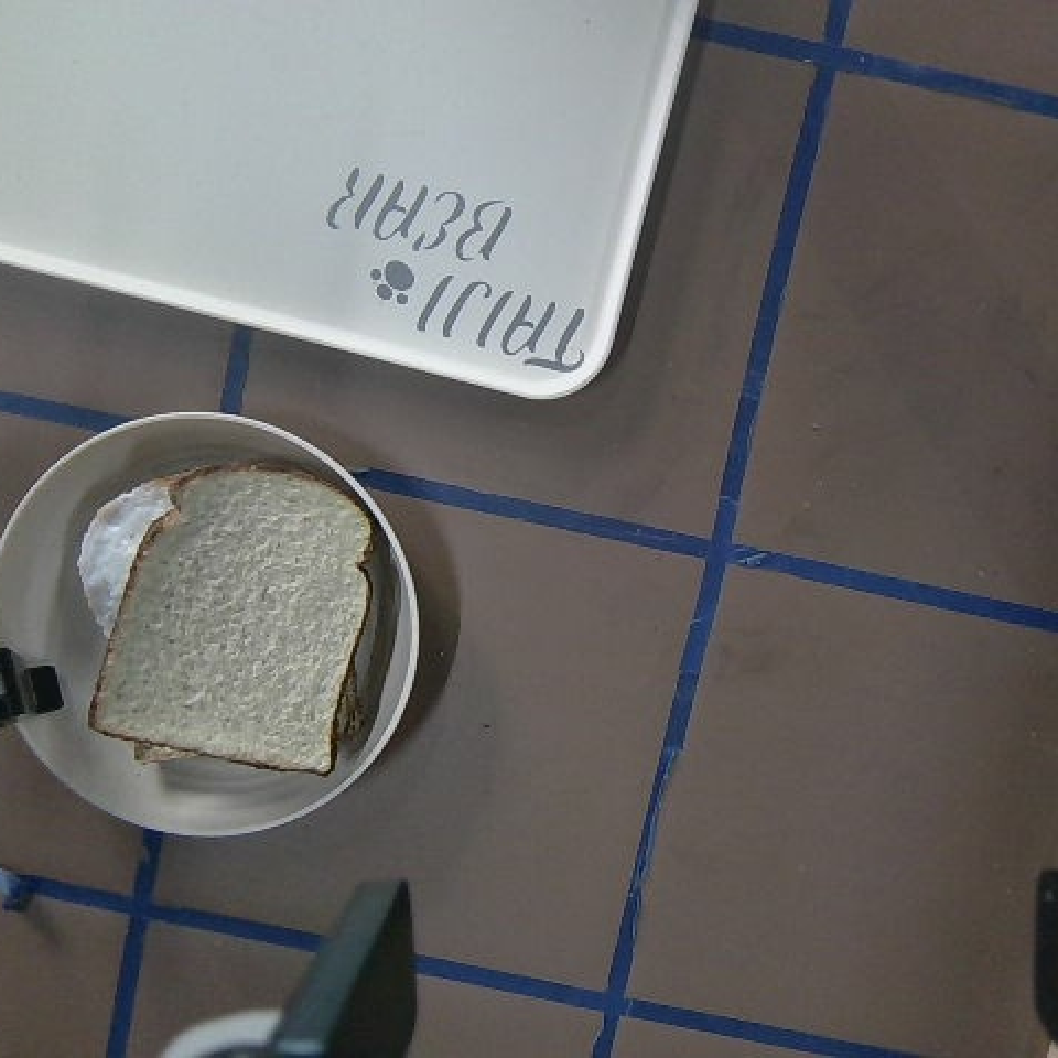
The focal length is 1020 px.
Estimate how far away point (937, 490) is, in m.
0.50
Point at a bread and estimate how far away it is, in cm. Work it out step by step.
Location: (247, 596)
Endpoints: (220, 756), (250, 467)
Size in pixels = √((250 − 220)² + (756 − 467)²) = 291 px
Real size ≈ 13.4 cm
Distance = focal length × real size / size in pixels = 1020 × 13.4 / 291 = 47.0 cm
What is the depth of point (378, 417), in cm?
49.2
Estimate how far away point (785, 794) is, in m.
0.51
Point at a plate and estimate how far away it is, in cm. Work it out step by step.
Location: (36, 611)
Endpoints: (137, 419), (272, 825)
Size in pixels = √((272 − 137)² + (825 − 419)²) = 428 px
Real size ≈ 20.2 cm
Distance = focal length × real size / size in pixels = 1020 × 20.2 / 428 = 48.1 cm
